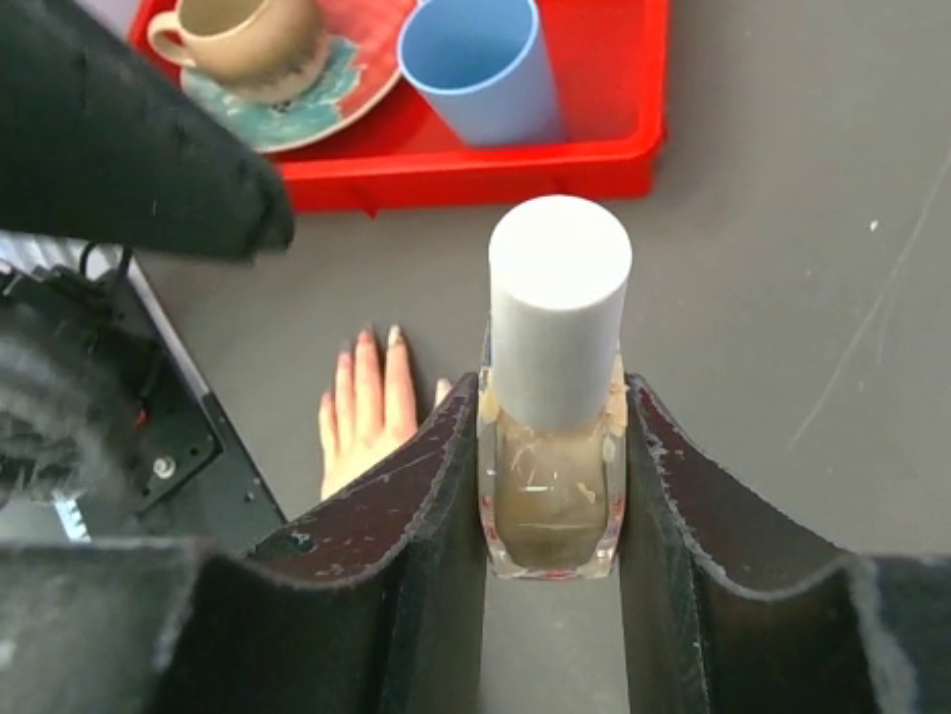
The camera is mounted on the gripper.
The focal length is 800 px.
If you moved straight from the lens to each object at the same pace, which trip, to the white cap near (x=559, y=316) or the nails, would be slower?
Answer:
the nails
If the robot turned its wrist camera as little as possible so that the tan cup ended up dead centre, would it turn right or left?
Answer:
left
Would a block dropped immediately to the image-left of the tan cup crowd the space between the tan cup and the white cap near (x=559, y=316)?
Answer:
no
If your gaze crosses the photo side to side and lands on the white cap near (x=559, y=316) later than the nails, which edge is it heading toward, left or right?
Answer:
right
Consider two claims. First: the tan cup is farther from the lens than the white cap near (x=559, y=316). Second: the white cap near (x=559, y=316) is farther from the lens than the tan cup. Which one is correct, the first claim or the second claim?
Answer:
the first claim
